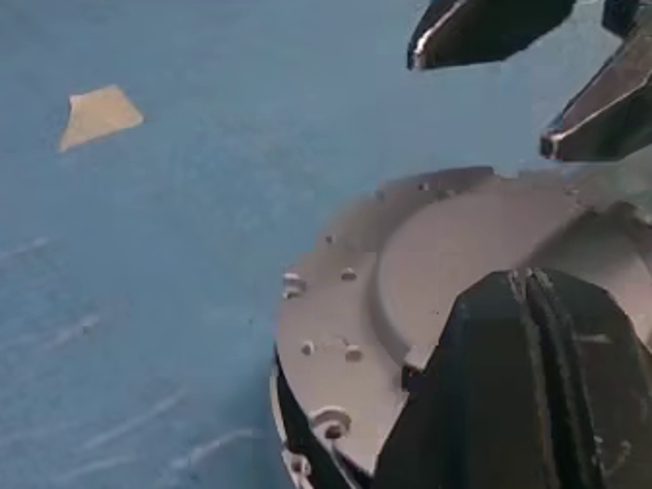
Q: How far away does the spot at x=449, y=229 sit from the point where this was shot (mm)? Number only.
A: 163
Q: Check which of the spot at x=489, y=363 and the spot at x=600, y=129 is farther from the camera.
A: spot at x=600, y=129
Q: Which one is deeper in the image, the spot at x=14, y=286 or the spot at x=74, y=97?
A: spot at x=74, y=97
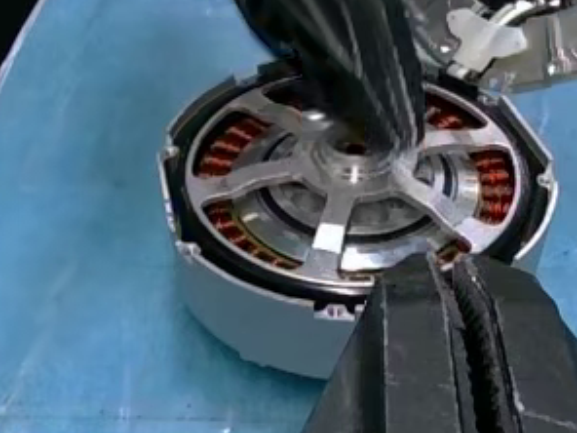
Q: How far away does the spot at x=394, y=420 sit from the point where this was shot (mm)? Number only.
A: 66
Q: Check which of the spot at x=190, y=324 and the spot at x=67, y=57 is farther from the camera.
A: spot at x=67, y=57
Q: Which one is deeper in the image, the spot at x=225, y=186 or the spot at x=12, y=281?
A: spot at x=12, y=281
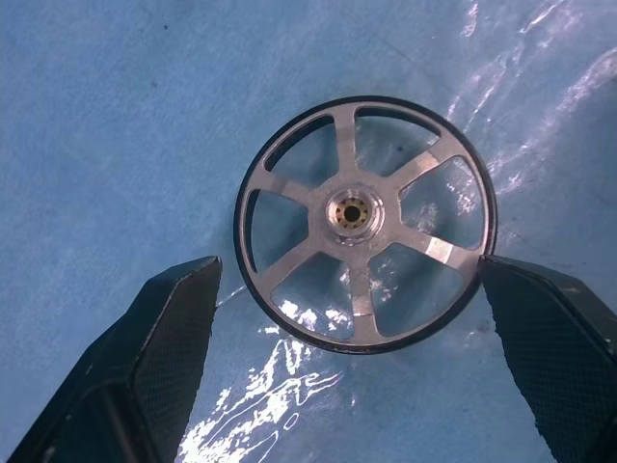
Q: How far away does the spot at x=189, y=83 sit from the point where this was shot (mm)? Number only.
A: 141
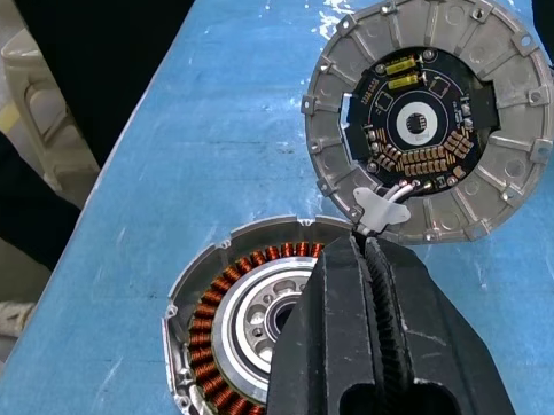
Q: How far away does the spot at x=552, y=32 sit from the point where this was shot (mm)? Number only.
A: 225
